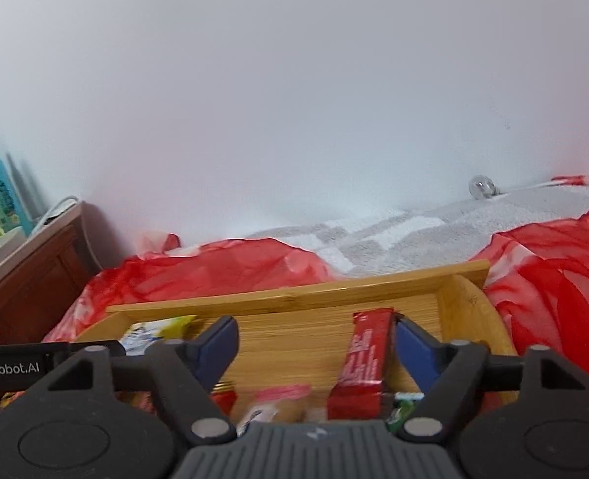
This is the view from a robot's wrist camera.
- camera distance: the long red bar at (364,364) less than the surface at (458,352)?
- No.
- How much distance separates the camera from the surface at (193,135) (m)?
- Roughly 0.501 meters from the viewpoint.
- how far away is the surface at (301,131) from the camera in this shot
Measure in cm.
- The depth is 46.4 centimeters.
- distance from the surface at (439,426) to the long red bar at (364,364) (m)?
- They're about 0.142 meters apart.
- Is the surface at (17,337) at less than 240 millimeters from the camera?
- No.
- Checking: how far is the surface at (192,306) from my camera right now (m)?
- Roughly 0.321 meters.
